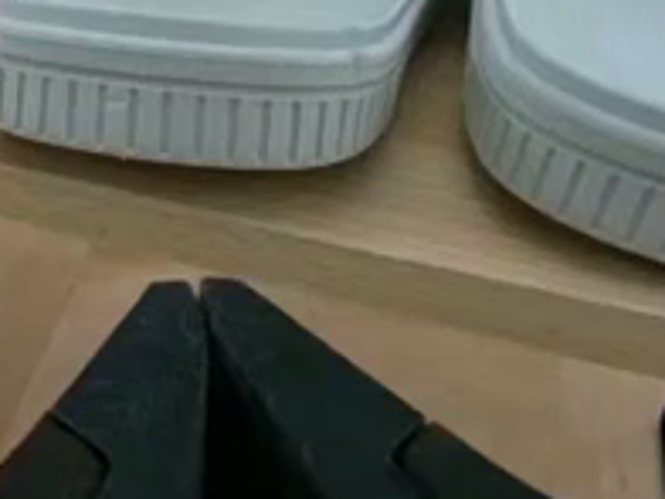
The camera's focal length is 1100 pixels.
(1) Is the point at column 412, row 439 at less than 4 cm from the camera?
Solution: No
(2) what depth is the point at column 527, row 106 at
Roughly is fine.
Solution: Roughly 22 cm
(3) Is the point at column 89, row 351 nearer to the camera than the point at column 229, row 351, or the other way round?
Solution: The point at column 229, row 351
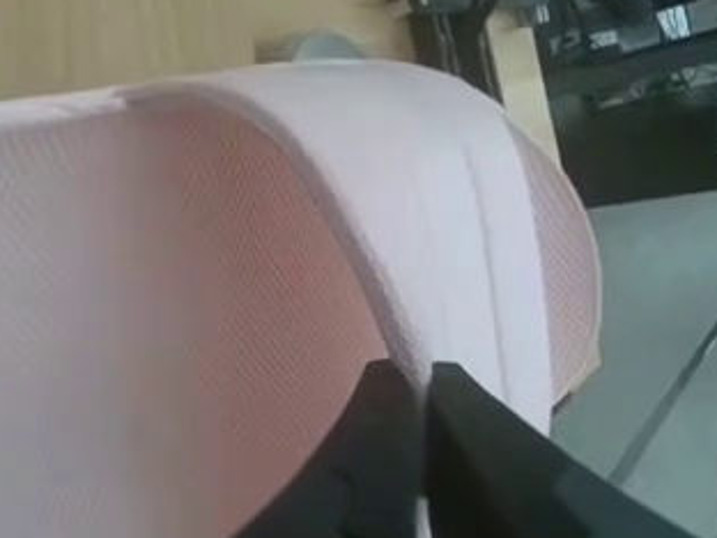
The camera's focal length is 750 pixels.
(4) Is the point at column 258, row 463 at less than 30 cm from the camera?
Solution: Yes
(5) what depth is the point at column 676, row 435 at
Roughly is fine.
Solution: Roughly 309 cm
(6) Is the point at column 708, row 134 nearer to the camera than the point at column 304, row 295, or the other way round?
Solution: The point at column 304, row 295
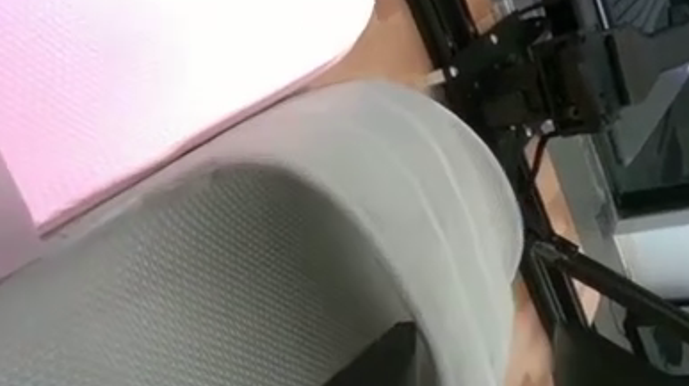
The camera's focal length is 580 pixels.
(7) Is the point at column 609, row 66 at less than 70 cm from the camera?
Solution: Yes
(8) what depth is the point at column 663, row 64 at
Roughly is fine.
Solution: Roughly 49 cm
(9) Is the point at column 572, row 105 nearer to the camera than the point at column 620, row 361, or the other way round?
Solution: The point at column 620, row 361
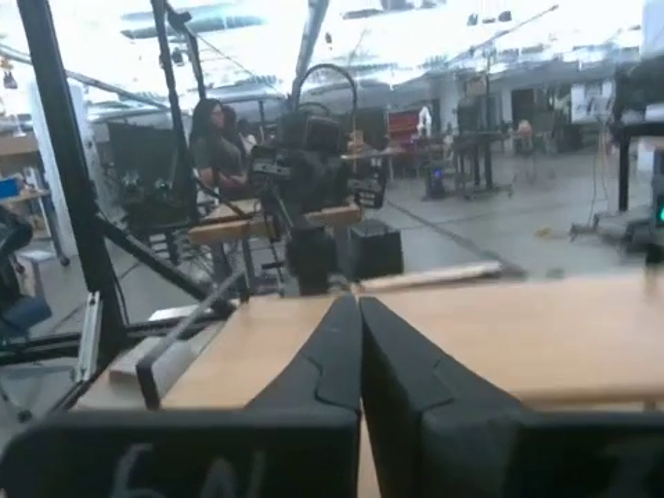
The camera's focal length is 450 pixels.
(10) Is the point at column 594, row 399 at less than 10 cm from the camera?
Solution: No
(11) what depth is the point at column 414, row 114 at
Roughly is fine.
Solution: Roughly 494 cm
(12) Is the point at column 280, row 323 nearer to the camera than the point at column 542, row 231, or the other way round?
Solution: The point at column 280, row 323
